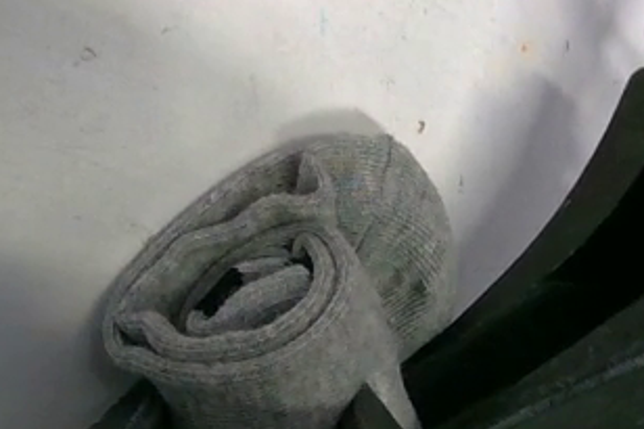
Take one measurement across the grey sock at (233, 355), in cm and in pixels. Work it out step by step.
Real size ≈ 5.8 cm
Endpoints: (108, 315), (413, 413)
Size in pixels = √((413 - 108)² + (413 - 315)²) = 320 px
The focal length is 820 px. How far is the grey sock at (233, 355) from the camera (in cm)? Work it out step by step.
Depth = focal length × real size / size in pixels = 820 × 5.8 / 320 = 14.9 cm
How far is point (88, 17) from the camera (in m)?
0.119
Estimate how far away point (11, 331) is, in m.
0.127
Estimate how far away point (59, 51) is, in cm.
11.8
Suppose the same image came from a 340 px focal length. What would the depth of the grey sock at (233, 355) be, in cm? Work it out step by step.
Depth = focal length × real size / size in pixels = 340 × 5.8 / 320 = 6.2 cm
